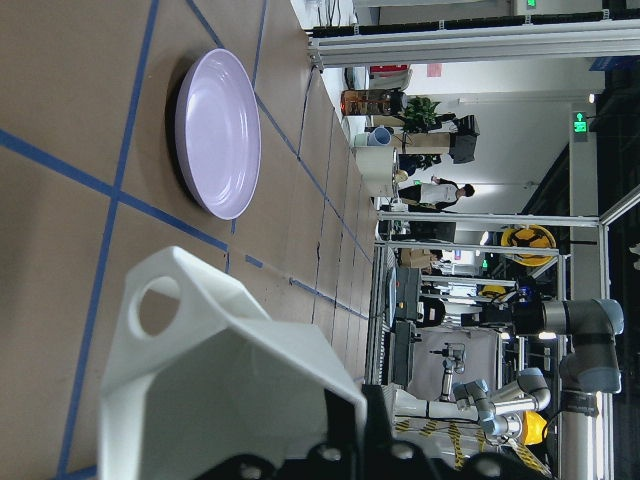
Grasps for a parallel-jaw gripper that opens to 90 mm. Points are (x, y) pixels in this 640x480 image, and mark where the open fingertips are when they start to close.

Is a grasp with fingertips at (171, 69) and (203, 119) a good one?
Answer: Yes

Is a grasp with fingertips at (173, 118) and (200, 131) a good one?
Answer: Yes

